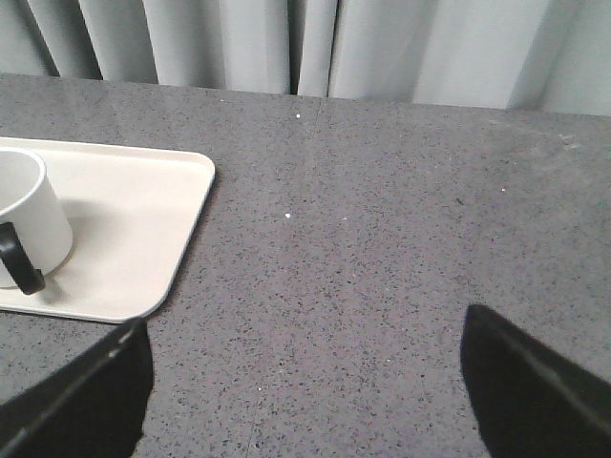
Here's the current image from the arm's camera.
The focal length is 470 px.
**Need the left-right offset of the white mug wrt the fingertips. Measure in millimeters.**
Left 223 mm

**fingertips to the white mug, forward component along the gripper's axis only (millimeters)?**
Approximately 259 mm

